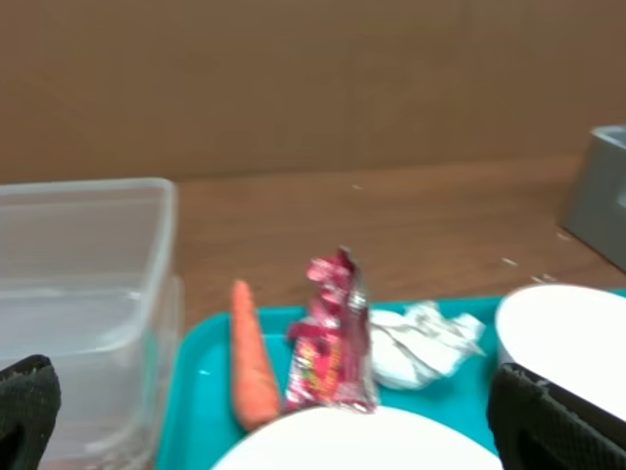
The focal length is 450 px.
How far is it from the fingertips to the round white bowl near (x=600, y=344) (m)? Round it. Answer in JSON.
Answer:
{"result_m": 0.32}
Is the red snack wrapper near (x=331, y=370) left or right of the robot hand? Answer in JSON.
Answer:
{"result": "right"}
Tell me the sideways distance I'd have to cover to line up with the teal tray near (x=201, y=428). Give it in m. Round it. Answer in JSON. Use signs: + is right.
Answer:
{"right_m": -0.04}
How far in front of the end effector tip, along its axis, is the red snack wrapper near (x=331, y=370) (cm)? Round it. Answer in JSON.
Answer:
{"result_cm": 15}
